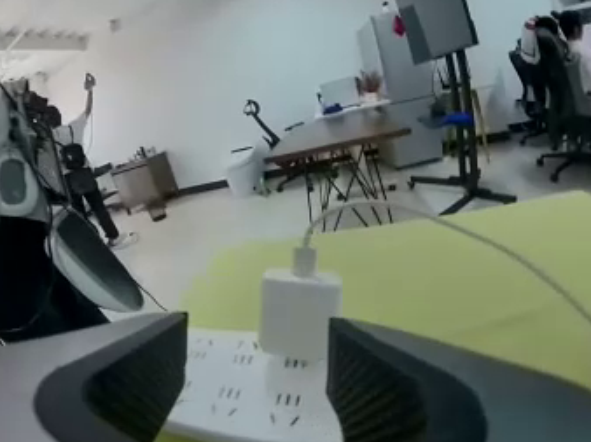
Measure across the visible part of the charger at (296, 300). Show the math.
True span ~ 5.5 cm
Edges: (259, 299), (341, 303)
Span in the image = sqrt((341 - 259)**2 + (303 - 299)**2) = 82 px
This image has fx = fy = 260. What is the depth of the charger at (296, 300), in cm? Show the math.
Distance = focal length * true span / span in the image = 260 * 5.5 / 82 = 17.4 cm
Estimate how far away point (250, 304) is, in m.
0.290
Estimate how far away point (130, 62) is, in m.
3.320
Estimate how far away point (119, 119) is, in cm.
365.9
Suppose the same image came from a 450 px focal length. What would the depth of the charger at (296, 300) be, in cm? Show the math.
Distance = focal length * true span / span in the image = 450 * 5.5 / 82 = 30.2 cm
